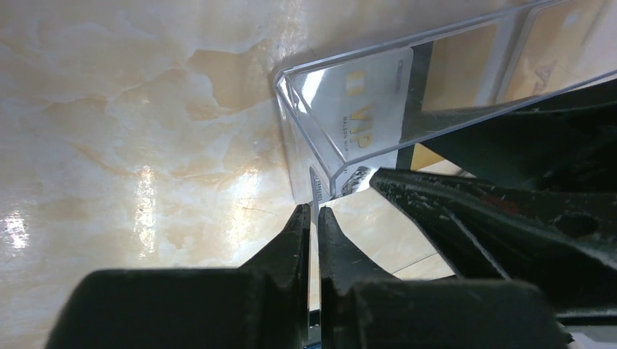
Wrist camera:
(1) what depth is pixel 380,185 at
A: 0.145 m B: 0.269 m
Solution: A: 0.145 m
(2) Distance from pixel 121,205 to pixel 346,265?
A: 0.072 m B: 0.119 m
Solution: B: 0.119 m
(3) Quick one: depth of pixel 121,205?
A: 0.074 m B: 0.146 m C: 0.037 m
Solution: B: 0.146 m
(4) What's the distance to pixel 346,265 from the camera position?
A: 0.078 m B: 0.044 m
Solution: A: 0.078 m
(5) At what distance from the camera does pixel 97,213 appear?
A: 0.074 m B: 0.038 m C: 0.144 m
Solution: C: 0.144 m
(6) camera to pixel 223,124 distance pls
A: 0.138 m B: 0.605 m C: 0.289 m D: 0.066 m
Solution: A: 0.138 m
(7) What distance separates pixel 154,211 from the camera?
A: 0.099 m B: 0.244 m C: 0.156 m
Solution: C: 0.156 m
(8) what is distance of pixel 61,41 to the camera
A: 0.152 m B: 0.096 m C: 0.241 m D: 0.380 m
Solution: B: 0.096 m
